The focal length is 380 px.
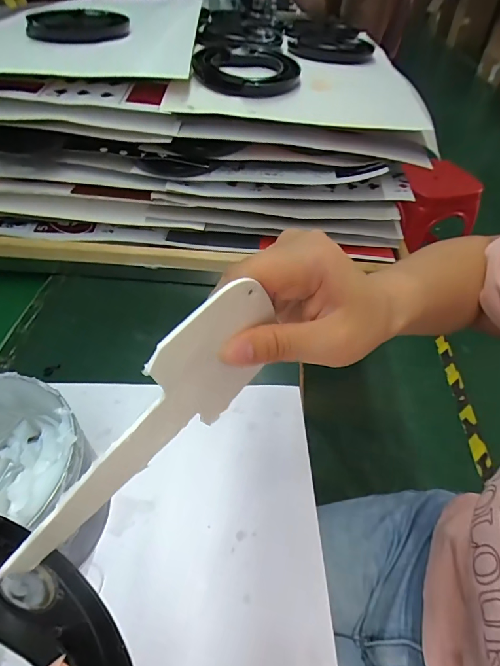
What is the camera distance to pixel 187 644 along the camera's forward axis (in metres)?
0.266

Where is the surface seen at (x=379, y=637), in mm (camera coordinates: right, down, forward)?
(119, 279, 353)

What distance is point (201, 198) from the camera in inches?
18.50

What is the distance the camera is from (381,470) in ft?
3.772

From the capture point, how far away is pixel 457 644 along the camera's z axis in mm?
294

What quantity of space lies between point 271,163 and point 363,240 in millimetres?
151

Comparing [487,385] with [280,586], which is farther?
[487,385]

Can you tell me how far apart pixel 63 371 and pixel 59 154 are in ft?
0.860

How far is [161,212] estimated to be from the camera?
477 mm

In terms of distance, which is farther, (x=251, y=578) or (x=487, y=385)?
(x=487, y=385)

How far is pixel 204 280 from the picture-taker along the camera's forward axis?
0.514m

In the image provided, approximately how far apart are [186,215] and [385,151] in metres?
0.250

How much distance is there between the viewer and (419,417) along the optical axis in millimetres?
1285

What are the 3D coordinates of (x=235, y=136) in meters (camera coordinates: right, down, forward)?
(-0.016, -0.219, 0.429)

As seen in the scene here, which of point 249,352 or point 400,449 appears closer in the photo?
point 249,352

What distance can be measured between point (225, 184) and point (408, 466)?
1047 mm

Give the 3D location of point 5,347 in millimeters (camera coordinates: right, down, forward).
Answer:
(-269, 16, 423)

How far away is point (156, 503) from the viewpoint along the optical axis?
319 millimetres

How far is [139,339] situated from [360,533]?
33.8 centimetres

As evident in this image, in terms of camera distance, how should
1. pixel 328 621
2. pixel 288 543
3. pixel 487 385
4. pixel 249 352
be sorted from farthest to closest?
pixel 487 385 → pixel 288 543 → pixel 328 621 → pixel 249 352

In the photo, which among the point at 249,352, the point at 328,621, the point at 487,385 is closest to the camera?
the point at 249,352

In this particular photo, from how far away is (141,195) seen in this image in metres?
0.468

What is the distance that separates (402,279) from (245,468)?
207 mm
